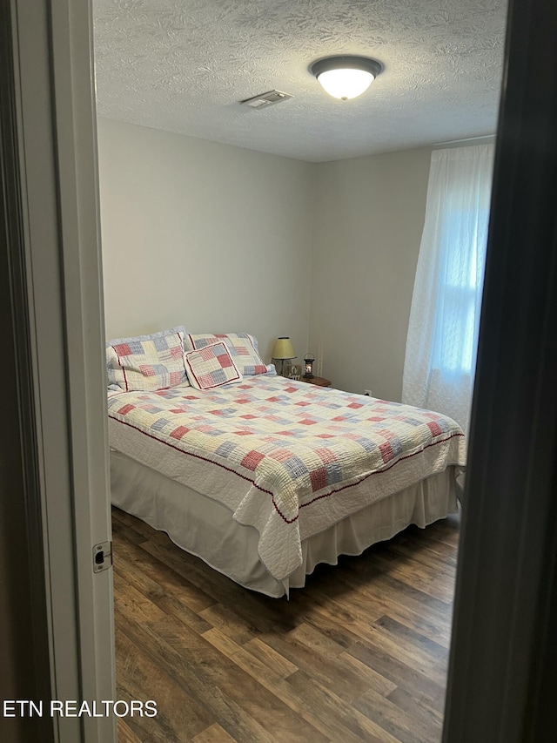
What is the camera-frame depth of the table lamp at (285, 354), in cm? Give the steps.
Opposite edges: (287, 336), (280, 375)
Physical span across the line of sight ≈ 36.0 cm
Apparent span = √((287 − 280)² + (375 − 336)²) = 40 px
Focal length ≈ 540 px
Depth = focal length × physical span / apparent span = 540 × 36.0 / 40 = 486.0 cm
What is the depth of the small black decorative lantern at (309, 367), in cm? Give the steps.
Opposite edges: (309, 353), (309, 379)
Physical span across the line of sight ≈ 23.9 cm
Apparent span = 379 − 353 = 26 px
Depth = focal length × physical span / apparent span = 540 × 23.9 / 26 = 496.4 cm
